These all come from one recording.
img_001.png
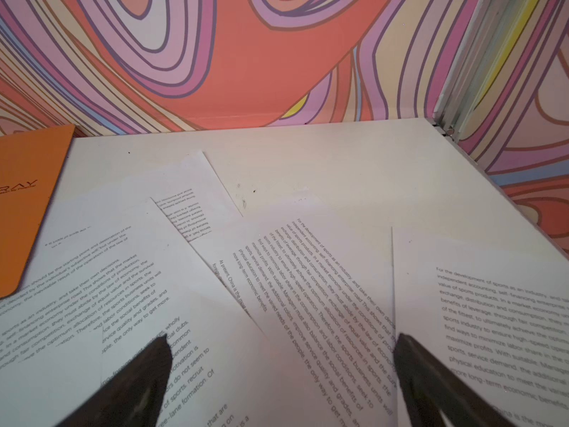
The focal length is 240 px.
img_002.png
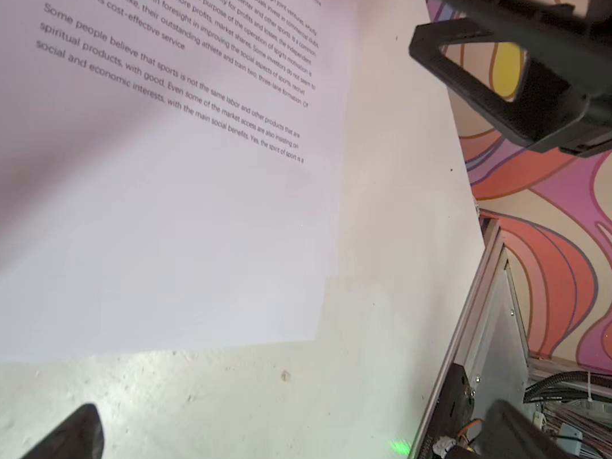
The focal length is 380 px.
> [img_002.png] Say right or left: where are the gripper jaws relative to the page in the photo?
Right
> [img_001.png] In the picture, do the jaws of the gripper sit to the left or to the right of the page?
Left
